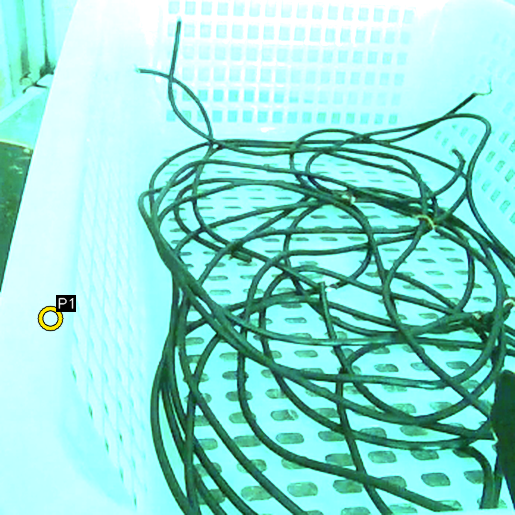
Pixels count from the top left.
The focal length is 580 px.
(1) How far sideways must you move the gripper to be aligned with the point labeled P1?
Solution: Left: 3.3 cm.
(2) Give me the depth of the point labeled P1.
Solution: 12.3 cm.
